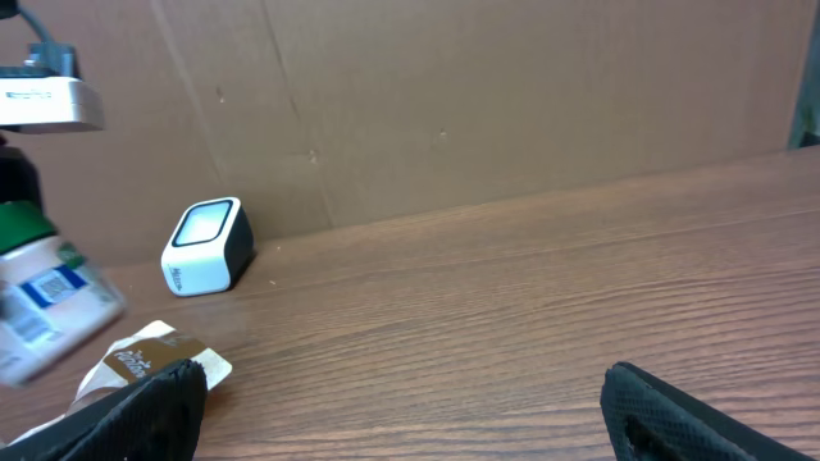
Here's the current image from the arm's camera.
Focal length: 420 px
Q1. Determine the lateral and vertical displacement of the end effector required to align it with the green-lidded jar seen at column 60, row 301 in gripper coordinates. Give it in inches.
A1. left 7.4 inches, down 2.3 inches

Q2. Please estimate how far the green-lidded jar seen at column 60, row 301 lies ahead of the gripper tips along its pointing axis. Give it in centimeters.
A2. 11.3 centimeters

